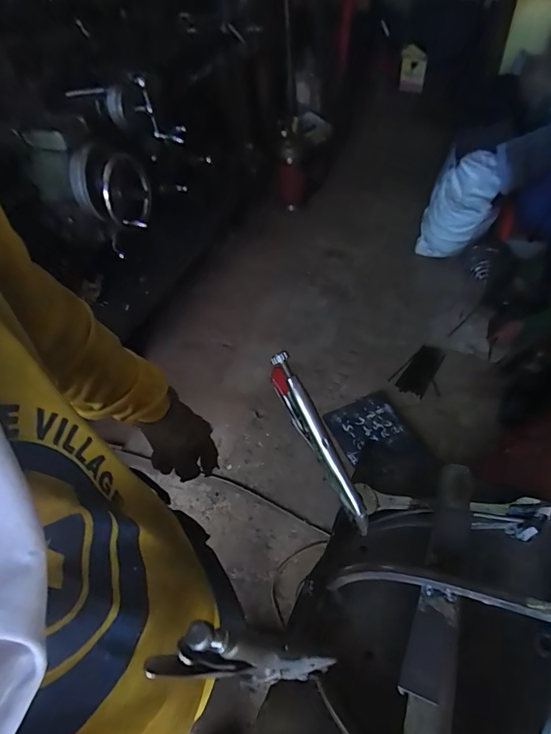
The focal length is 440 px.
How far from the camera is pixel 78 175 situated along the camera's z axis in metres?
1.326

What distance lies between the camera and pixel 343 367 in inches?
73.02

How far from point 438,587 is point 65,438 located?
25.7cm

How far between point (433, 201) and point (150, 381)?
7.054ft

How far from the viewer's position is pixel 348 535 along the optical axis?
420 mm

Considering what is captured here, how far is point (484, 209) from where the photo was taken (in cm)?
210.6

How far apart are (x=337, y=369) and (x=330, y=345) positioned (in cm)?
11.8

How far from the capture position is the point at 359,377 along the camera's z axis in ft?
5.914

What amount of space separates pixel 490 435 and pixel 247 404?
0.878 m

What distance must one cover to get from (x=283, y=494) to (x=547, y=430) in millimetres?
795

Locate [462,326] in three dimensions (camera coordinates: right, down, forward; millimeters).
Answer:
(828, -166, 1931)

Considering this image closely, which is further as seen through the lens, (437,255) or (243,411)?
(437,255)

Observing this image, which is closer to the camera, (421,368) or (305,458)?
(305,458)

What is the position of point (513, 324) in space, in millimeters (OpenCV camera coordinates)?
(942, -159, 1706)

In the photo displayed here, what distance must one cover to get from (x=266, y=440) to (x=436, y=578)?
4.358ft

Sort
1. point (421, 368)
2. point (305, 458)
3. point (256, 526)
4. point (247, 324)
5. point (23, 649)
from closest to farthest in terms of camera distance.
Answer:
point (23, 649)
point (256, 526)
point (305, 458)
point (421, 368)
point (247, 324)

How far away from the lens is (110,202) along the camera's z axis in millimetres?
1348

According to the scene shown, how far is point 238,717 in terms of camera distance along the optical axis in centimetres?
97.6

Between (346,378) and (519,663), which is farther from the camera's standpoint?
(346,378)

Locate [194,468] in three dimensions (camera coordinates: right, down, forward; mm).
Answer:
(-111, 147, 620)

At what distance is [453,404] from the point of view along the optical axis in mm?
1597

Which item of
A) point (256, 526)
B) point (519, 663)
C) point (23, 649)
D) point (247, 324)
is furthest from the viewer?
point (247, 324)

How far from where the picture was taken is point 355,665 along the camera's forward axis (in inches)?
13.33
